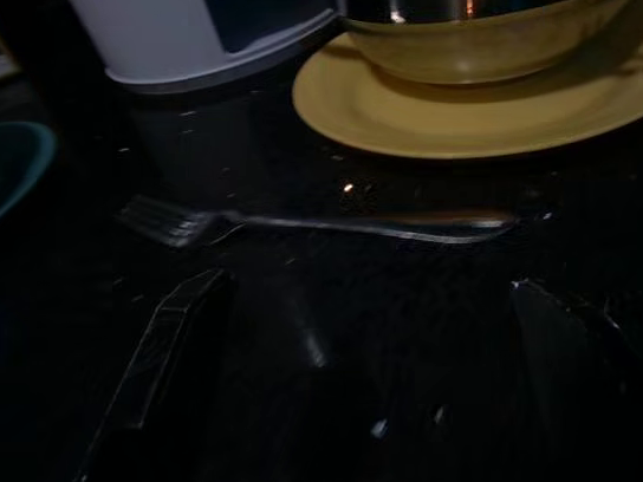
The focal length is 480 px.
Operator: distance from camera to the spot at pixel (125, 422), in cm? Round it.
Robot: 7
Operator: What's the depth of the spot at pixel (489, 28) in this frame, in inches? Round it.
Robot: 8
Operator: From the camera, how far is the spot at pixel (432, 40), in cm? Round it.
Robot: 23
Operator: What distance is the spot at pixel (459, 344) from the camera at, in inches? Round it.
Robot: 6
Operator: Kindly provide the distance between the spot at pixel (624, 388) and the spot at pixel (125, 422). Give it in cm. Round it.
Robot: 7
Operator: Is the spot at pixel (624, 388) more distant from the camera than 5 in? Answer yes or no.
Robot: no
